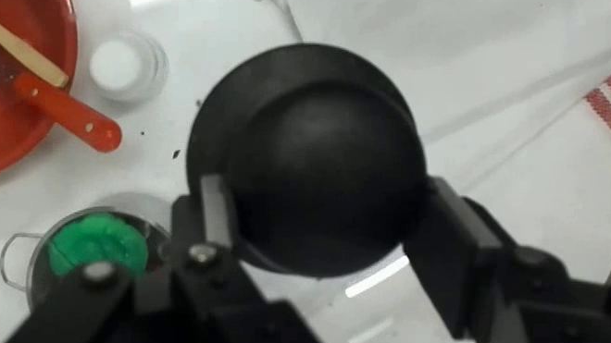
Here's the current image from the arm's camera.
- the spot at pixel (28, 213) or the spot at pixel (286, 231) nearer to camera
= spot at pixel (286, 231)
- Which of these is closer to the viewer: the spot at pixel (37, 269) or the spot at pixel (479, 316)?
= spot at pixel (479, 316)
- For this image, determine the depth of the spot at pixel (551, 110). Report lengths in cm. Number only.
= 44
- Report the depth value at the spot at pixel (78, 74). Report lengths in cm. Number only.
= 43
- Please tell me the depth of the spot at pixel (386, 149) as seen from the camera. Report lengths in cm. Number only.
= 16
